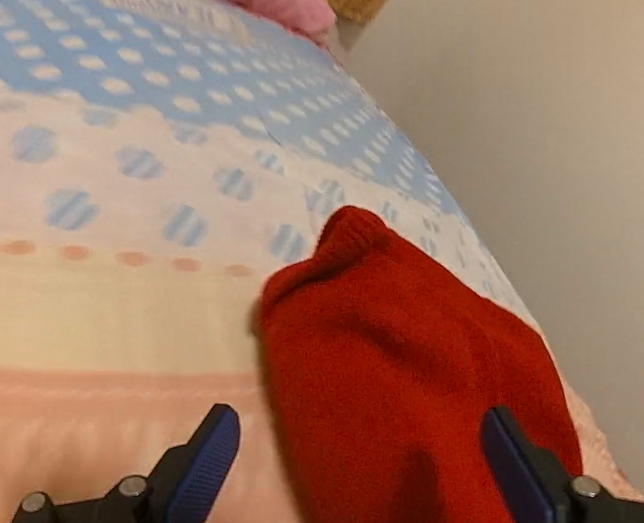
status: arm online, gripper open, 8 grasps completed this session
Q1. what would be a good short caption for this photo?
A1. gripper reaching for folded knitwear on a bed

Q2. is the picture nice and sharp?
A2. not really, it's a bit soft and grainy, though the main things are still easy to make out.

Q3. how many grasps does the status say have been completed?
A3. 8 grasps

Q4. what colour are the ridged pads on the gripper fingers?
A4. dark blue

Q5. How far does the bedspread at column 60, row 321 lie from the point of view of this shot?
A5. 137 millimetres from the camera.

